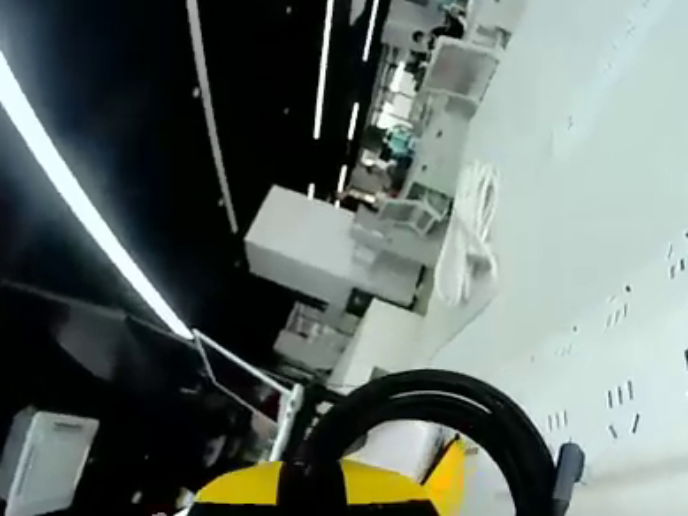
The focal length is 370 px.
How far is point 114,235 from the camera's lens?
7.805ft

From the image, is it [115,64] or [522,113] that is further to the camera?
[115,64]

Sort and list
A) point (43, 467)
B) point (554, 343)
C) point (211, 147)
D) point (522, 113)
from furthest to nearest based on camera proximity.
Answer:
point (211, 147) > point (43, 467) > point (522, 113) > point (554, 343)

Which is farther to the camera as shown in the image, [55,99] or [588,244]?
[55,99]

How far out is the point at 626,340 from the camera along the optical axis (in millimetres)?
210

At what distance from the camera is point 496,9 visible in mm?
1640

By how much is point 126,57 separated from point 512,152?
2592 mm

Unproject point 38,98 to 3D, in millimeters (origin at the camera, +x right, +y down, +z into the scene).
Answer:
(-1762, -1044, 1528)

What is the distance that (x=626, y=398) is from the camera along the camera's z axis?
18.3 centimetres

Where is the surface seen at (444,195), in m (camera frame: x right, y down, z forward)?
(0.850, -0.541, 3.070)

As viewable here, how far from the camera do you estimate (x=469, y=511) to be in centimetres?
29.4

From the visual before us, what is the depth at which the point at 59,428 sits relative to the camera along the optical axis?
2.11 metres

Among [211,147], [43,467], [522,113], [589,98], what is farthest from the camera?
[211,147]

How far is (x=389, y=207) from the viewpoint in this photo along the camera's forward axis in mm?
3646

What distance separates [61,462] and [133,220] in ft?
7.38

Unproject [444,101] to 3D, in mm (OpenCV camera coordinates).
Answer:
(675, -1047, 2280)

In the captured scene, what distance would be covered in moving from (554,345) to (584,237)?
11.5 centimetres

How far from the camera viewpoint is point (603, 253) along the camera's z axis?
28.2 cm

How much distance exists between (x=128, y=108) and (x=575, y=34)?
9.207 feet

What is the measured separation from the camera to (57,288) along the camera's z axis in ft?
7.18

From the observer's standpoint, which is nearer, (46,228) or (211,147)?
(46,228)

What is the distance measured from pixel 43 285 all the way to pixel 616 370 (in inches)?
116.98

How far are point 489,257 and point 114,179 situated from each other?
2.84 metres
